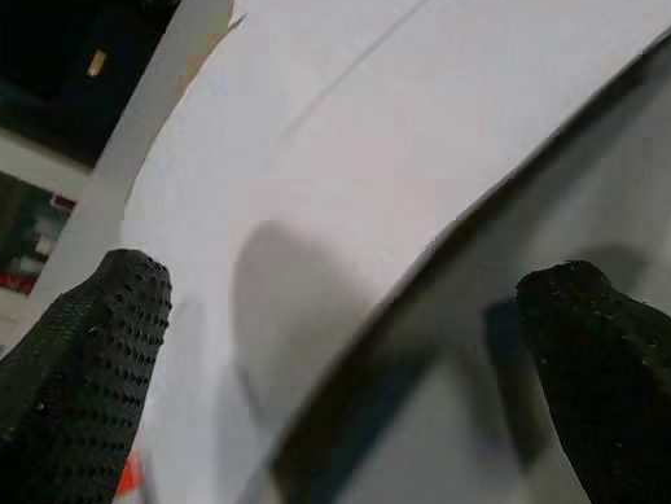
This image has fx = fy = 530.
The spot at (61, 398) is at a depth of 6.3 centimetres.
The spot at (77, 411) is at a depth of 6.6 centimetres.
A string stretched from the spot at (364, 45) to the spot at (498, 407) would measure 9.6 centimetres.
